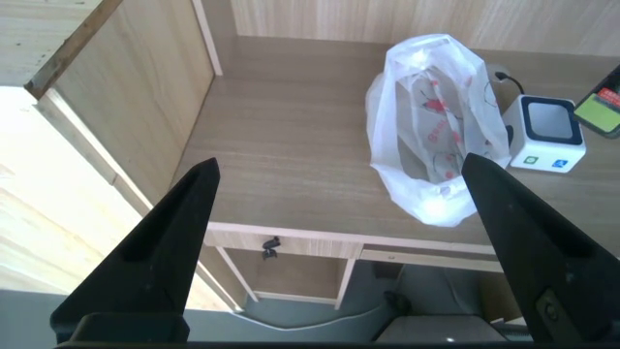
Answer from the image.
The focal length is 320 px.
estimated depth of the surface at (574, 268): 7.6 centimetres
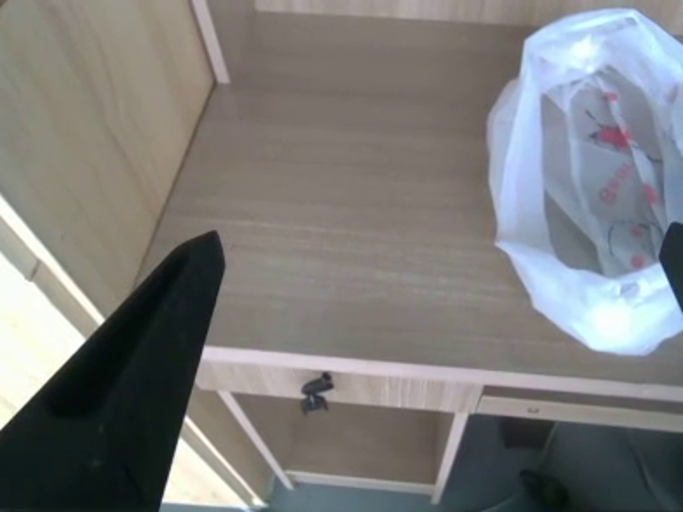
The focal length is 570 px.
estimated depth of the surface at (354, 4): 72.0 centimetres
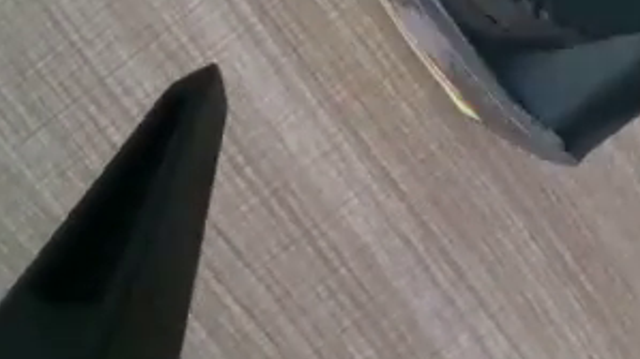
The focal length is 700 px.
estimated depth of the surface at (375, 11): 18.2 centimetres
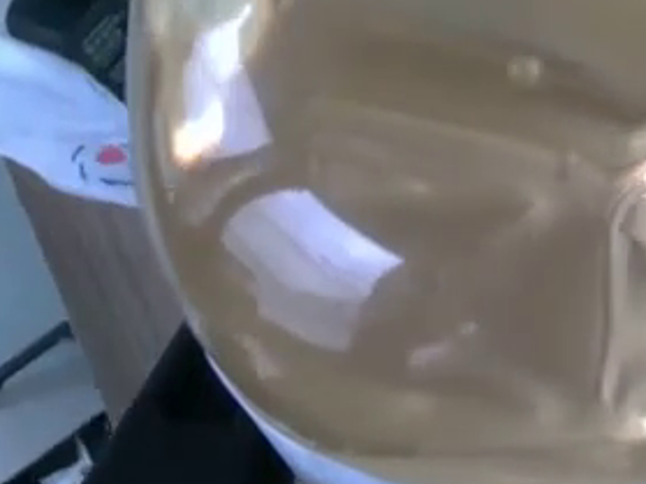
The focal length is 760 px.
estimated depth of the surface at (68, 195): 39.2 centimetres
